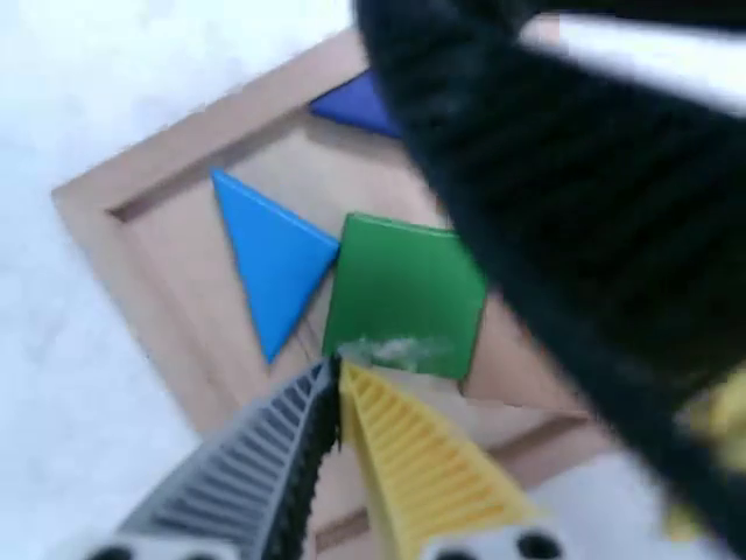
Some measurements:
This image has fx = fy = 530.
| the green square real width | 3.8 centimetres |
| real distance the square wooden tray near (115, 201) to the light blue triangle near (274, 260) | 3.9 centimetres |
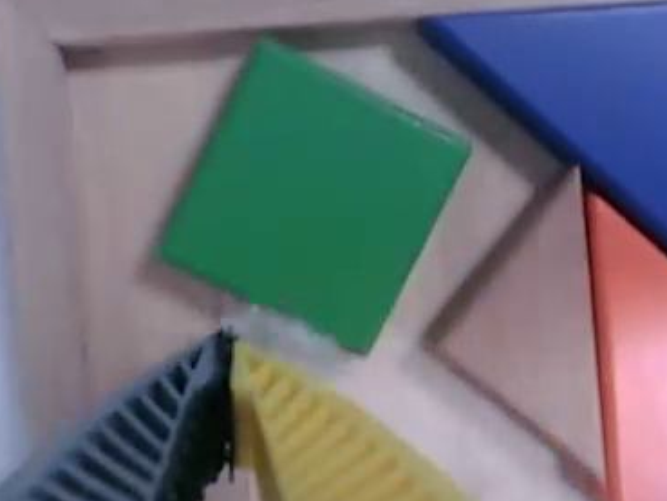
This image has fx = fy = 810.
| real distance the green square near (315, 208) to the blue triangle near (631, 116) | 4.9 centimetres |
